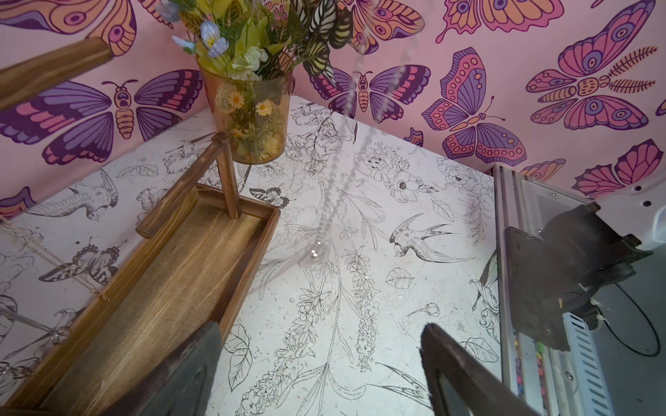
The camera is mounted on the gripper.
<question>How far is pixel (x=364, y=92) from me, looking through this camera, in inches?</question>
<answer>25.3in.</answer>
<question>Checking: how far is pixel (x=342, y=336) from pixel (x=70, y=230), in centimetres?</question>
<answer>42.2cm or so.</answer>
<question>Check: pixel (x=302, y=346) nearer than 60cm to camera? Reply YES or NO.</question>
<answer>YES</answer>
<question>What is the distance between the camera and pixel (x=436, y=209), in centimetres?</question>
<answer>I'd estimate 48.0cm.</answer>
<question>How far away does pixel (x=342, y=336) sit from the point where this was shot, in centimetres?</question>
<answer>31.0cm or so.</answer>
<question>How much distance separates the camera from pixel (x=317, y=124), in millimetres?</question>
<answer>616mm, roughly.</answer>
